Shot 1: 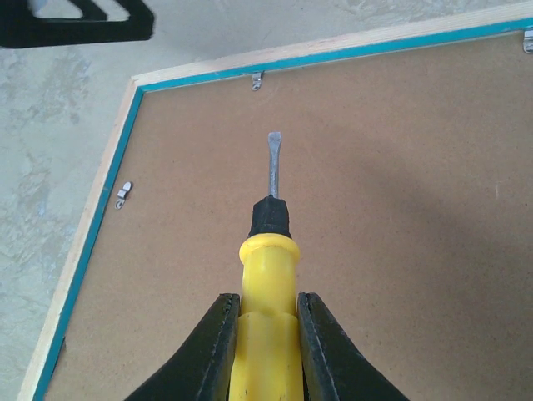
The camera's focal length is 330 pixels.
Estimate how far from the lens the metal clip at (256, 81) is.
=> The metal clip at (256, 81) sits about 26.3 cm away.
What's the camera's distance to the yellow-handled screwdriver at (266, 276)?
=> Approximately 9.1 cm.
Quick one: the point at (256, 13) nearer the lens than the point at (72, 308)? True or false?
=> False.
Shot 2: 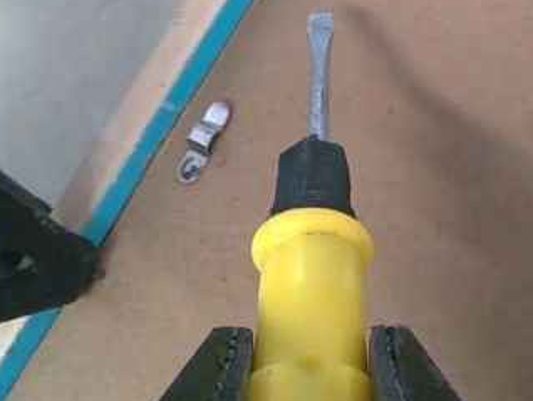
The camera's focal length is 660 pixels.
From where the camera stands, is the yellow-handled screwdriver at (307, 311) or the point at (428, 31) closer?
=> It's the yellow-handled screwdriver at (307, 311).
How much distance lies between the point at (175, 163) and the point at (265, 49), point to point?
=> Around 4.0 cm, point to point.
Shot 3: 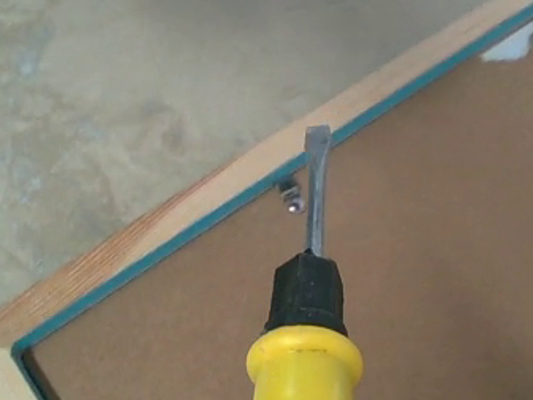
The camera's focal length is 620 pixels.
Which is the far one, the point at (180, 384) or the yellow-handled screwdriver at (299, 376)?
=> I think the point at (180, 384).
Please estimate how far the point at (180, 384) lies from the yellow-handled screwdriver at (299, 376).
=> Just about 13.0 cm.
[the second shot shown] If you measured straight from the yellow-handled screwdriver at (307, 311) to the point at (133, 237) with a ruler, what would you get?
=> It's about 10.2 cm.
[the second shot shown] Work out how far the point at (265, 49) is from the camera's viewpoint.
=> Close to 18.0 cm.
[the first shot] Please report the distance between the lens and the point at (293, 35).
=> Somewhere near 28.0 cm.
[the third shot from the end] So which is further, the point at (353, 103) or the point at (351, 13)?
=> Looks like the point at (351, 13).
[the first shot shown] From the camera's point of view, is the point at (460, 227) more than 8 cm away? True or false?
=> True.
